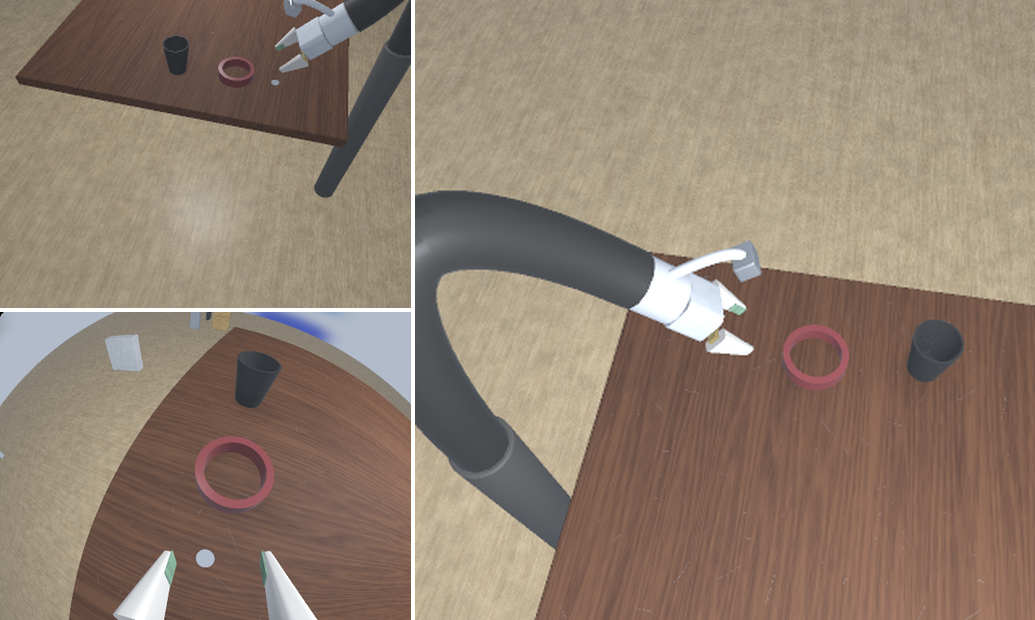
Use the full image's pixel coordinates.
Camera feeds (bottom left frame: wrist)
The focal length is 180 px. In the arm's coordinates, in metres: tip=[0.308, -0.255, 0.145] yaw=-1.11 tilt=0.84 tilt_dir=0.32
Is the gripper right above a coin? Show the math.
Coin: at (205, 558)
Spot straight below the gripper: (212, 556)
Gap right in the image ≈ -0.008 m
Gap up in the image ≈ -0.001 m
Image right, in the arm's axes = (cos(yaw), sin(yaw)) = (cos(-1.11), sin(-1.11)) = (0.445, -0.896)
Image up, in the arm's axes = (-sin(yaw), cos(yaw)) = (0.896, 0.445)
Move = gap right * image right + gap up * image up = -0.008 * (0.445, -0.896) + (-0.001) * (0.896, 0.445) = (-0.004, 0.007) m
New position = tip + move = (0.308, -0.255) + (-0.004, 0.007) = (0.304, -0.248) m
Distance to move = sqrt((-0.004)^2 + 0.007^2) = 0.008 m
Lined up (within 0.02 m)? 0.008 < 0.02, so yes
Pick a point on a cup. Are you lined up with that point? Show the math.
Cup: at (254, 379)
Spot straight below the gripper: (212, 556)
Gap right in the image ≈ 0.049 m
Gap up in the image ≈ 0.226 m
Image right, in the arm's axes = (cos(yaw), sin(yaw)) = (cos(-1.11), sin(-1.11)) = (0.445, -0.896)
Image up, in the arm's axes = (-sin(yaw), cos(yaw)) = (0.896, 0.445)
Move = gap right * image right + gap up * image up = 0.049 * (0.445, -0.896) + 0.226 * (0.896, 0.445) = (0.224, 0.057) m
New position = tip + move = (0.308, -0.255) + (0.224, 0.057) = (0.532, -0.198) m
Distance to move = sqrt(0.224^2 + 0.057^2) = 0.231 m
Lined up (within 0.02 m)? 0.231 >= 0.02, so no
